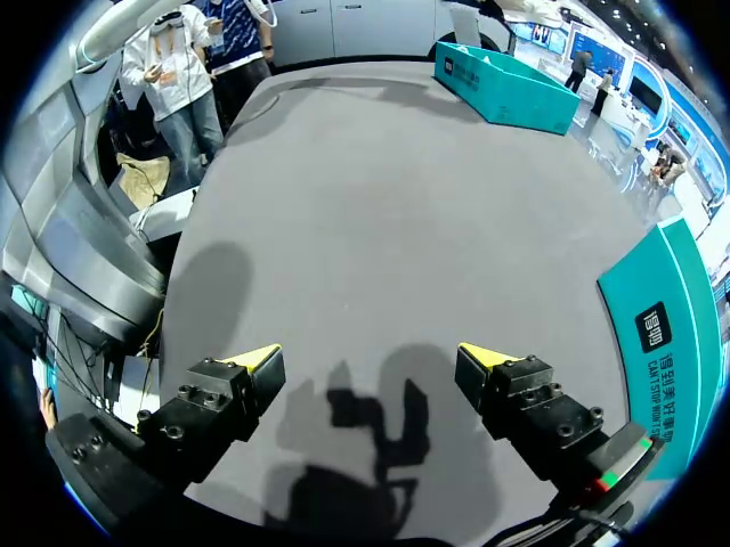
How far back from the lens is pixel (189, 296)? 24.8 cm
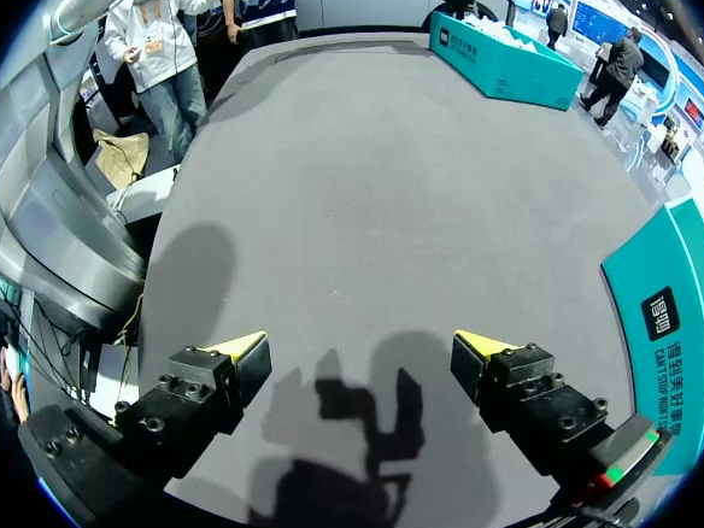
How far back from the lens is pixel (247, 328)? 23.2 cm
